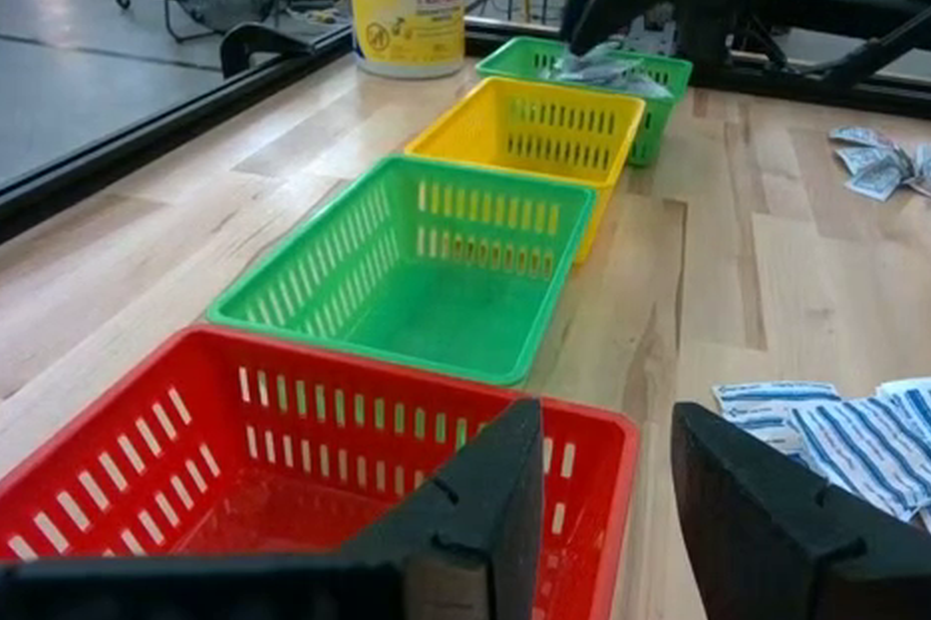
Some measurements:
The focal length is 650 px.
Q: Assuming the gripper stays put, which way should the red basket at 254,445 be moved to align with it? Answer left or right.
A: right
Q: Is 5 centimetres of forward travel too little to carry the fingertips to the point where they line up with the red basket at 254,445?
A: yes
